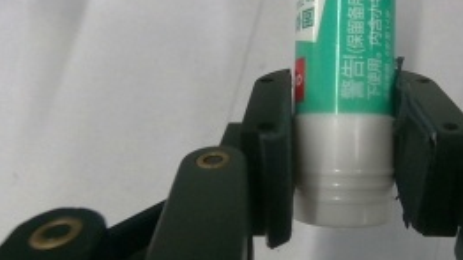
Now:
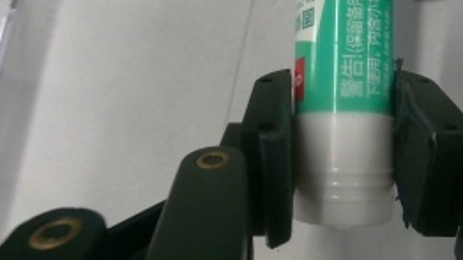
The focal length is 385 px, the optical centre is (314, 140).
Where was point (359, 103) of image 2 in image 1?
moved
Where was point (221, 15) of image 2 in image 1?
out of view
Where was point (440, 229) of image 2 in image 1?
on the gripper
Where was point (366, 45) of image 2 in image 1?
moved
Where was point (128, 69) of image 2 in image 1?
out of view
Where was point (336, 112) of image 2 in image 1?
moved
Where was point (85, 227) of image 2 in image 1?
on the gripper
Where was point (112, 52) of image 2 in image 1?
out of view
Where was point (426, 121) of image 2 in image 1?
on the gripper
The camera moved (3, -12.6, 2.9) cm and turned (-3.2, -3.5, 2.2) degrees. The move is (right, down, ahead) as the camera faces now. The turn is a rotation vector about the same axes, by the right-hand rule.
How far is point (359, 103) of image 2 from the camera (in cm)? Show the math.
Same point in image 1: it moved, so can't triangulate
Depth by eye ≈ 8.3 cm
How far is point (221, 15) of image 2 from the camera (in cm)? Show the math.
Same point in image 1: out of view, so can't triangulate
Depth by eye ≈ 15.3 cm
